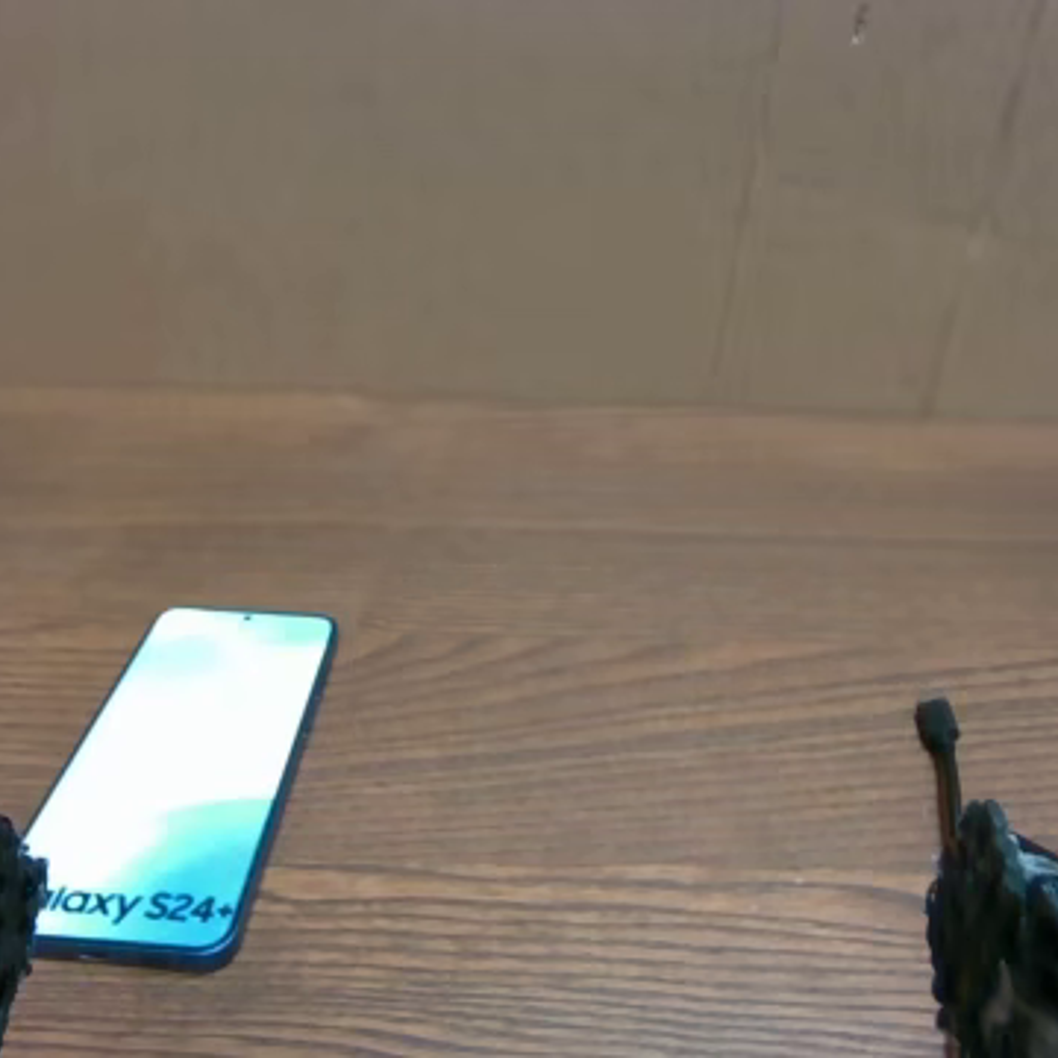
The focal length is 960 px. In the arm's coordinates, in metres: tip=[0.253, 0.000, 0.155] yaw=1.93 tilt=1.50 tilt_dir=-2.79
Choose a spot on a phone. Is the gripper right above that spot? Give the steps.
Phone: pixel (160, 812)
Where the gripper would land: below the image
Offset right in the image ≈ -0.097 m
Offset up in the image ≈ 0.151 m
Image right, in the arm's axes = (cos(yaw), sin(yaw)) = (cos(1.93), sin(1.93)) = (-0.352, 0.936)
Image up, in the arm's axes = (-sin(yaw), cos(yaw)) = (-0.936, -0.352)
Move = offset right · image right + offset up · image up = -0.097 · (-0.352, 0.936) + 0.151 · (-0.936, -0.352) = (-0.107, -0.144) m
Goal = tip + move = (0.253, 0.000) + (-0.107, -0.144) = (0.146, -0.144) m
Length of the move = √((-0.107)² + (-0.144)²) = 0.179 m
Lined up (within 0.02 m)? 0.179 ≥ 0.02, so no
